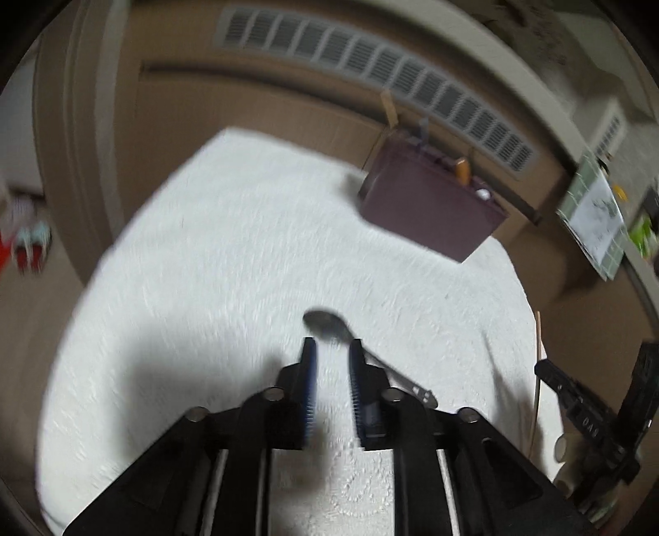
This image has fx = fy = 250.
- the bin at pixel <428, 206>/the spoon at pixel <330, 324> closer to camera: spoon
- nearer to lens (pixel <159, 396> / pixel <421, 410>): pixel <421, 410>
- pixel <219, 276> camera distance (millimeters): 186
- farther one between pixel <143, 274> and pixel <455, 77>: pixel <455, 77>
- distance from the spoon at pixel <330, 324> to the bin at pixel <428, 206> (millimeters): 186
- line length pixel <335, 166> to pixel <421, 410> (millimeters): 379
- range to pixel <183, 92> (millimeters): 279
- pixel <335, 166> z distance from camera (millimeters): 377
